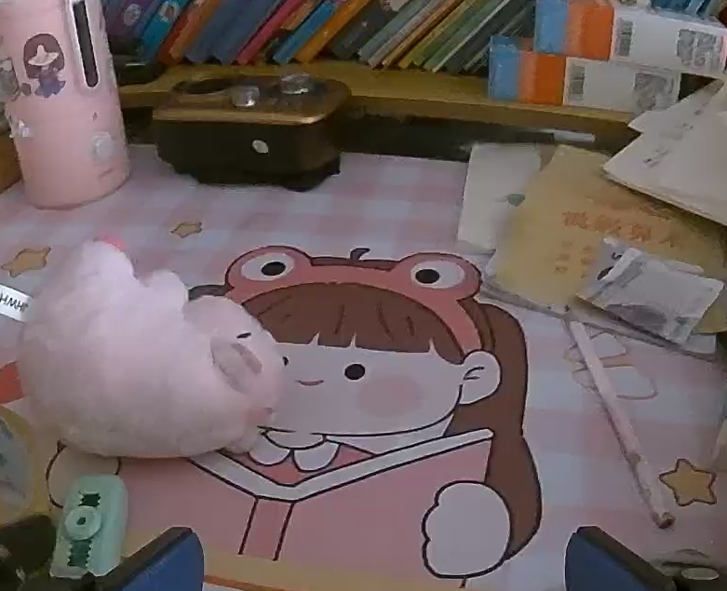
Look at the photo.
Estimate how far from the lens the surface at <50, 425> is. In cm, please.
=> 25.1
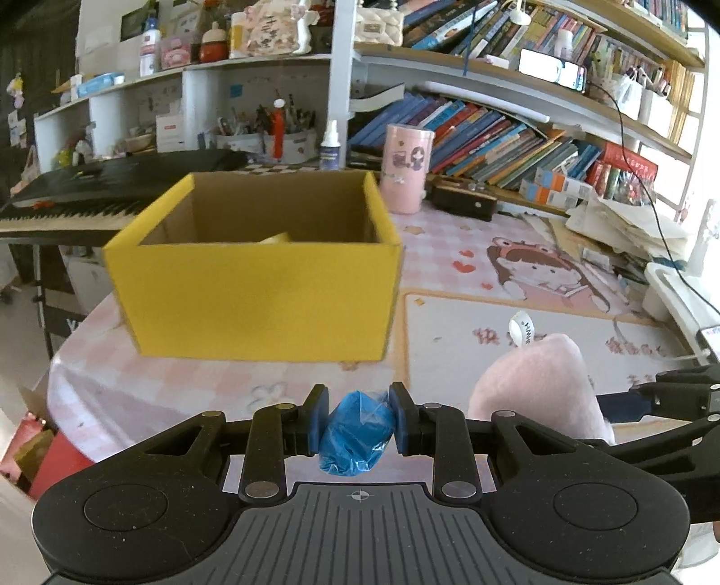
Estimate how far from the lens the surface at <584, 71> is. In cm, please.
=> 46.4
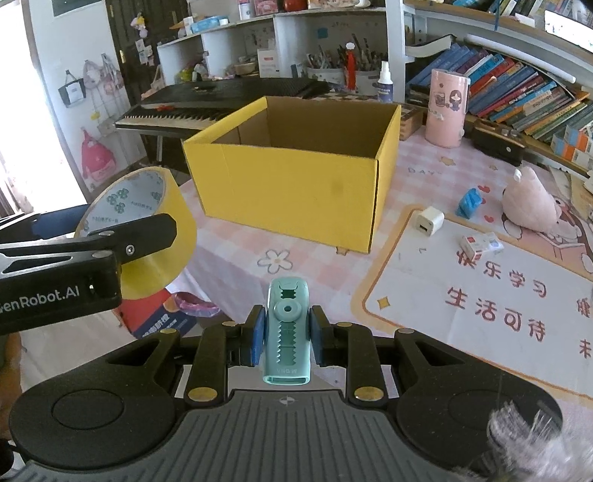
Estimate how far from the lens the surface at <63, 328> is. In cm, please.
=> 111.5
